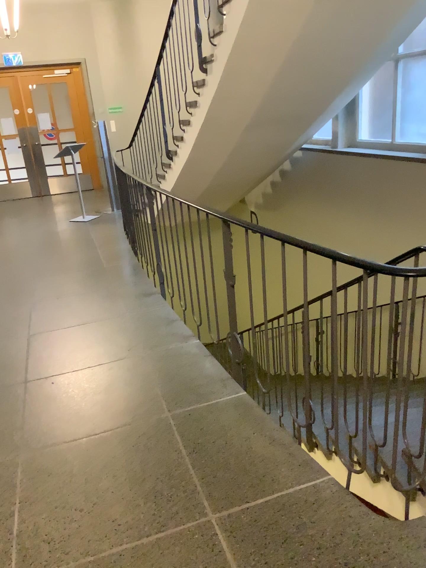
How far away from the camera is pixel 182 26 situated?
14.3 feet

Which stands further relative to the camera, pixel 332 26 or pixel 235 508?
pixel 332 26

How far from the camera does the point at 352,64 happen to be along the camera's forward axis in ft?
12.6

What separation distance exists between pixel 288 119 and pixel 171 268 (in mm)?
2125

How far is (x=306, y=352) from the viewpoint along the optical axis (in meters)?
2.31

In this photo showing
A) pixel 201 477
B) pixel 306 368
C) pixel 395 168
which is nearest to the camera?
pixel 201 477

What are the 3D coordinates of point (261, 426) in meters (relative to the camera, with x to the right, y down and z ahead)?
(0.23, 0.68, 2.16)

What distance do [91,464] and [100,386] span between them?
0.63 m

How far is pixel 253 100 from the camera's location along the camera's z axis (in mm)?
4031

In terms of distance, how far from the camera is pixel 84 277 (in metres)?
4.45

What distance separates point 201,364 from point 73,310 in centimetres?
141

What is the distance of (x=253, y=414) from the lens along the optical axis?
7.38 feet

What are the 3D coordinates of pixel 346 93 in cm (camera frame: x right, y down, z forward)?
(124, -171, 436)

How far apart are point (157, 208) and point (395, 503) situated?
2345 mm

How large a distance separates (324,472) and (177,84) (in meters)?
4.09

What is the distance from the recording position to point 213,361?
2.79 m

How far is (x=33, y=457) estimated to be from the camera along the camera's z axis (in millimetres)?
2096

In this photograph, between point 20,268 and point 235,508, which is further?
point 20,268

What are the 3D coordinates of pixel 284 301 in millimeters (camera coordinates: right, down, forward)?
(313, 104, 2051)

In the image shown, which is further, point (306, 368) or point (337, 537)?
point (306, 368)

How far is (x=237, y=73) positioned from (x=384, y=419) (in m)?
2.92

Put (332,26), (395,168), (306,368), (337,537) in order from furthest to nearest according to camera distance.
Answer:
(395,168)
(332,26)
(306,368)
(337,537)

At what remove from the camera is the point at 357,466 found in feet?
7.19
